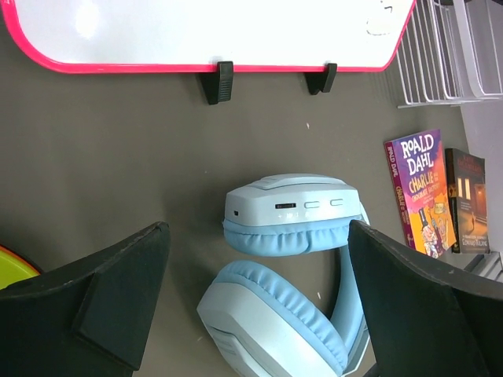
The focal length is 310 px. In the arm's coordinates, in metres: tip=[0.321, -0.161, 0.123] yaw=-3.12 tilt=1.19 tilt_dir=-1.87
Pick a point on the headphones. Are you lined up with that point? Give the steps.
Headphones: at (268, 330)
Going straight down, the gripper lands at: (171, 237)
Error right in the image ≈ 0.029 m
Error up in the image ≈ -0.056 m
Image right, in the arm's axes = (cos(yaw), sin(yaw)) = (cos(-3.12), sin(-3.12)) = (-1.000, -0.022)
Image up, in the arm's axes = (-sin(yaw), cos(yaw)) = (0.022, -1.000)
Move = error right * image right + error up * image up = 0.029 * (-1.000, -0.022) + (-0.056) * (0.022, -1.000) = (-0.030, 0.055) m
Target = tip + move = (0.321, -0.161) + (-0.030, 0.055) = (0.291, -0.106) m
Distance to move = sqrt((-0.030)^2 + 0.055^2) = 0.063 m
Lined up (within 0.02 m)? 0.063 >= 0.02, so no
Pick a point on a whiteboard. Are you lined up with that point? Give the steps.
Whiteboard: at (68, 35)
Going straight down, the gripper lands at: (171, 237)
Error right in the image ≈ -0.086 m
Error up in the image ≈ 0.106 m
Image right, in the arm's axes = (cos(yaw), sin(yaw)) = (cos(-3.12), sin(-3.12)) = (-1.000, -0.022)
Image up, in the arm's axes = (-sin(yaw), cos(yaw)) = (0.022, -1.000)
Move = error right * image right + error up * image up = -0.086 * (-1.000, -0.022) + 0.106 * (0.022, -1.000) = (0.088, -0.104) m
Target = tip + move = (0.321, -0.161) + (0.088, -0.104) = (0.409, -0.265) m
Distance to move = sqrt(0.088^2 + (-0.104)^2) = 0.136 m
Lined up (within 0.02 m)? 0.136 >= 0.02, so no
